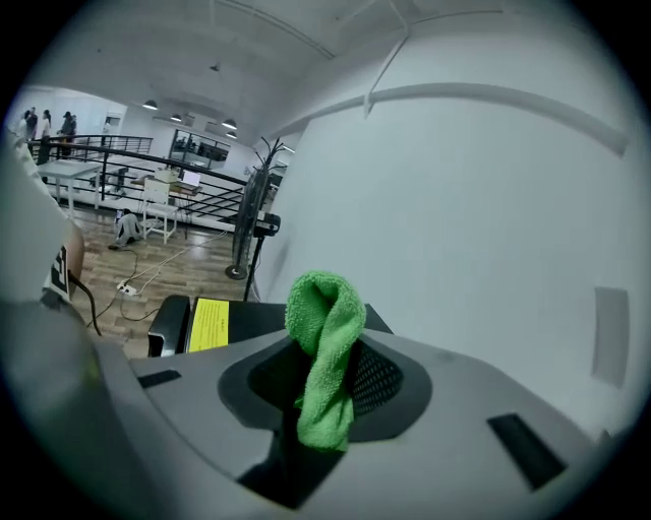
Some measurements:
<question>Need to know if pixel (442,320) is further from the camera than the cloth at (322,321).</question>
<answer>Yes</answer>
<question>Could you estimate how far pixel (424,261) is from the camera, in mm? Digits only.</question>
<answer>477</answer>
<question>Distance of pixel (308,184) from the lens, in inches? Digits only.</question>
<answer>46.7</answer>
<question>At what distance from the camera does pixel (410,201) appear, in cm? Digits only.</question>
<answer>53.8</answer>
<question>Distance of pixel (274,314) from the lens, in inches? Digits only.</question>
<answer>8.6</answer>
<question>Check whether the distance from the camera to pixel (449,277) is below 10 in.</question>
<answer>No</answer>
